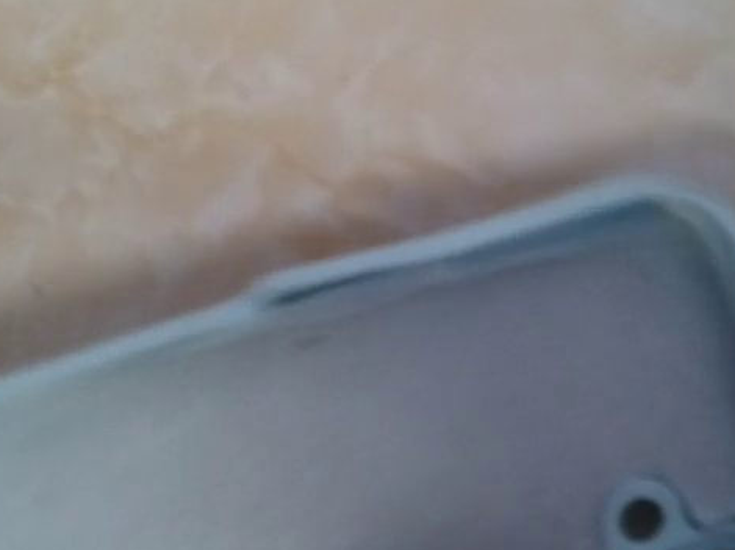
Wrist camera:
Along the viewing direction, how far away is the point at <446, 389>? Report lengths in mm. Digits only.
116
How far from the point at <446, 389> is the point at <83, 122>? Report lengths in mm. Digits only.
82
What is the depth value of the point at <555, 527>? Report lengths in mm. Digits only.
109
